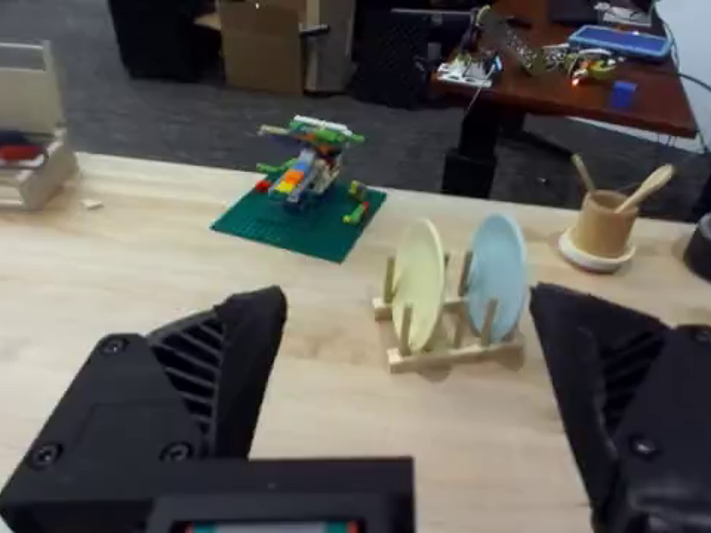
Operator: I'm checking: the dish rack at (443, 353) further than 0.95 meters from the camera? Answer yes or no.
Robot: no
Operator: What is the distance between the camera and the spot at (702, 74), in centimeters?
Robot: 281.6 centimeters
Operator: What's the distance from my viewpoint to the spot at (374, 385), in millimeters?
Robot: 466 millimeters
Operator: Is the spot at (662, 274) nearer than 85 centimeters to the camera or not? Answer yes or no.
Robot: yes
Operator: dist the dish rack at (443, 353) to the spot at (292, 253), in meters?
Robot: 0.215 meters
